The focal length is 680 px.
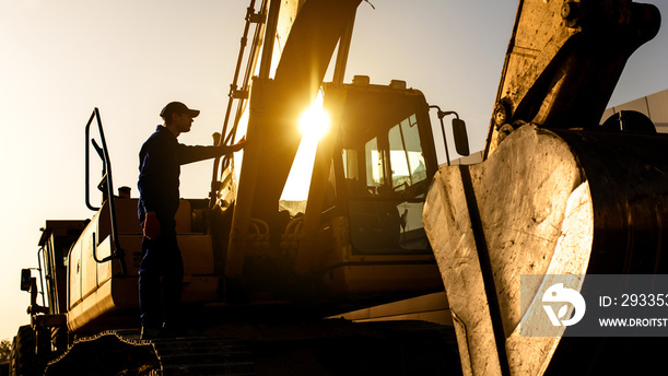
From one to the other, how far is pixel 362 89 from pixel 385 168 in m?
0.69

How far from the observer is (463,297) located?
231cm

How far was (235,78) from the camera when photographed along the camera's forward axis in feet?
19.8

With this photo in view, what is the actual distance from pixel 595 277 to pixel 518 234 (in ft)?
0.98

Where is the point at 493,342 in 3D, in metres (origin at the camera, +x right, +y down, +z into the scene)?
(0.50, 0.48, 2.11)

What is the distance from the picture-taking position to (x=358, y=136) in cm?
562

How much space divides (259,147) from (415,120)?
152cm

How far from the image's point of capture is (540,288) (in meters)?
1.94

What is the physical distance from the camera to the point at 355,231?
5.24 metres

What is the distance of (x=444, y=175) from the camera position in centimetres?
247

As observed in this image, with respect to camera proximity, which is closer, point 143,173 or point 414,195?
point 143,173

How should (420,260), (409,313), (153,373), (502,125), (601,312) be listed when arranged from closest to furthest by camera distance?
(601,312) → (502,125) → (153,373) → (420,260) → (409,313)

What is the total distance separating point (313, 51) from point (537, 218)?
2824 mm

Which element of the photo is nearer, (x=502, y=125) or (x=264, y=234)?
(x=502, y=125)

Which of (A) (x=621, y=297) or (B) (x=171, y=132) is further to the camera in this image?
(B) (x=171, y=132)

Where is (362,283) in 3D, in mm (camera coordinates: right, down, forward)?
(205, 690, 4903)

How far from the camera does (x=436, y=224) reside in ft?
8.12

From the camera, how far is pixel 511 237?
6.91 feet

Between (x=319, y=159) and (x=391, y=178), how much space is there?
0.84 m

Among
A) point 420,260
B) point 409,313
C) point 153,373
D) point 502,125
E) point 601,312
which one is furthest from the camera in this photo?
point 409,313

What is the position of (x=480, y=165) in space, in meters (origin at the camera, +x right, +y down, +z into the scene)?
(0.50, -0.08, 2.33)

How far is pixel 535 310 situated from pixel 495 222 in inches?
13.4

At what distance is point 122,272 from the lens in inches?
189
